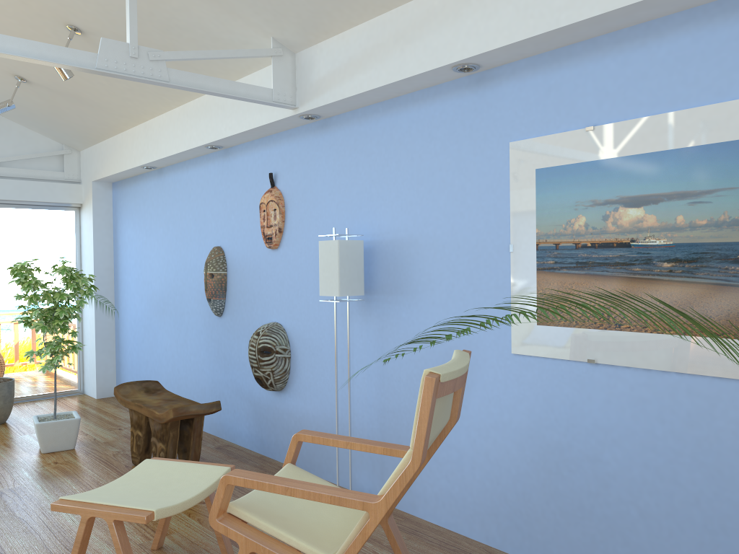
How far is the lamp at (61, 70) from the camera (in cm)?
415.0
